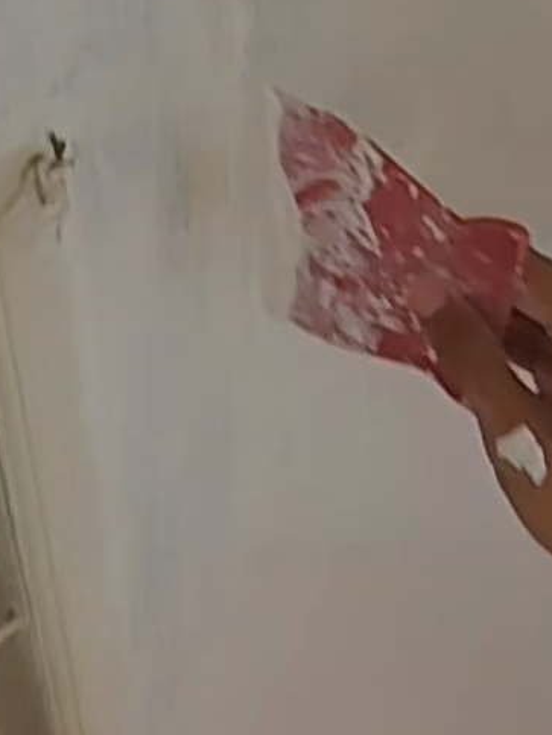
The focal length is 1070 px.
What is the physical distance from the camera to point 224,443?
671mm

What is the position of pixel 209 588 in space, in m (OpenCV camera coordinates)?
(-0.040, 0.138, 0.708)

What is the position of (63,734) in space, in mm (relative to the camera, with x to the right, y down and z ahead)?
(-112, 195, 617)

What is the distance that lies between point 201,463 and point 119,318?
14.5 centimetres

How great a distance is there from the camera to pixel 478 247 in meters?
0.347

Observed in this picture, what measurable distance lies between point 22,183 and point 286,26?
0.159 m

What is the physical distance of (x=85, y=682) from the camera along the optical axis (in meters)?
0.617

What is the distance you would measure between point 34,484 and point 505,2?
31.3 cm

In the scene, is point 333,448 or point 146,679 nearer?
point 146,679

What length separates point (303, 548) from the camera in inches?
55.10

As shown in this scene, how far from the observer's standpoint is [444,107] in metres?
0.482

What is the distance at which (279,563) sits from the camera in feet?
4.581

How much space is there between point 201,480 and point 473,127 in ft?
0.943

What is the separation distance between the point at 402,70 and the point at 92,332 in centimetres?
19.4

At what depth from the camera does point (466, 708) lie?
60.11 inches

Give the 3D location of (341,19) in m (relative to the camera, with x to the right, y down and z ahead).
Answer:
(0.031, -0.167, 0.499)

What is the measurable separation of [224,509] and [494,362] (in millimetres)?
361

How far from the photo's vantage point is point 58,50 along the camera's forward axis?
0.452 m

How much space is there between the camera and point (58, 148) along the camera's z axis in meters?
0.467
